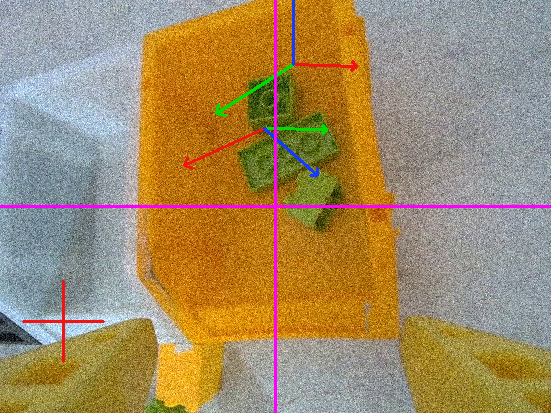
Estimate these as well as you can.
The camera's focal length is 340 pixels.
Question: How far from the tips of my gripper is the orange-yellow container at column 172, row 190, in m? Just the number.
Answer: 0.119

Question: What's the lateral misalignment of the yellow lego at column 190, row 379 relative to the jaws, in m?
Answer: 0.052 left

